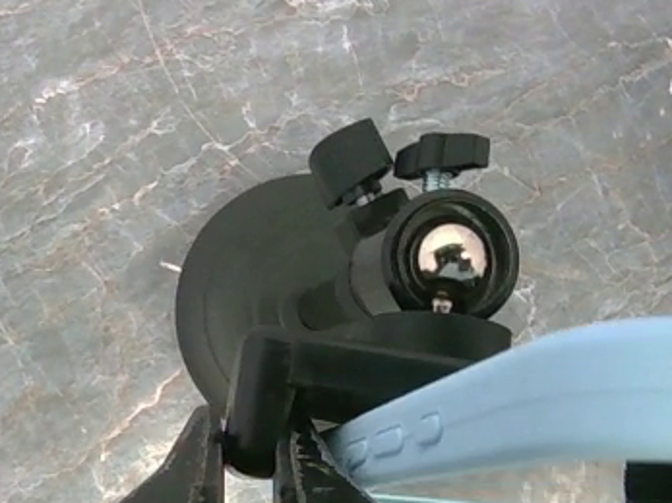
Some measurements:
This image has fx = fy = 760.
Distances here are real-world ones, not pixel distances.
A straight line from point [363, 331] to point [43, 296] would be 23 cm long.
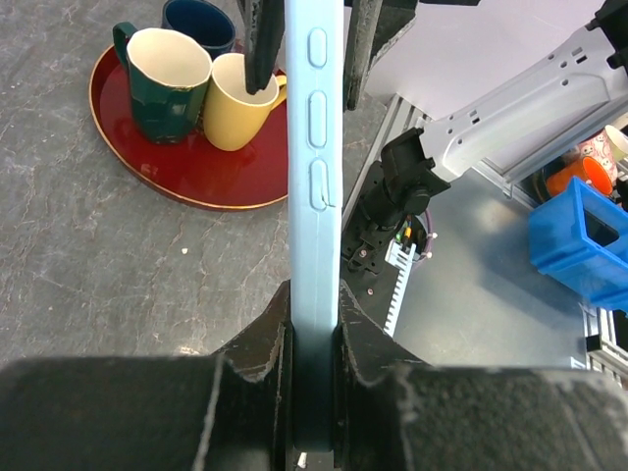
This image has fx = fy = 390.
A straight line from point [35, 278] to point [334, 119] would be 39 cm long.
